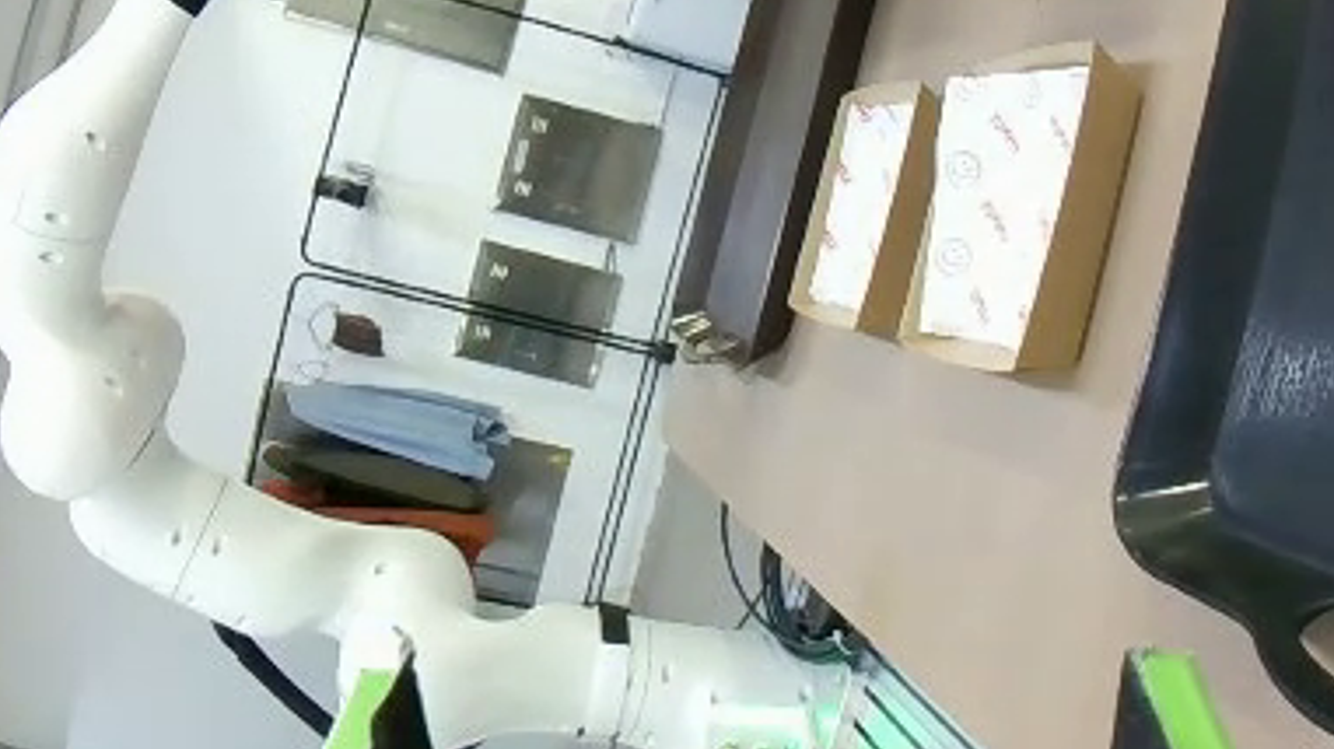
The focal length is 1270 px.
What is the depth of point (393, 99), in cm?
399.3
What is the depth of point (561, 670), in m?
0.99
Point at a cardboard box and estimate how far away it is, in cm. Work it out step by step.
Pixel: (852, 285)
Opposite edges: (840, 327), (900, 86)
Size in pixels = sqrt((900 - 840)^2 + (327 - 86)^2) = 248 px
Physical size: about 14.5 cm
Depth = focal length * physical size / size in pixels = 1270 * 14.5 / 248 = 74.3 cm
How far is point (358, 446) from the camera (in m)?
3.91
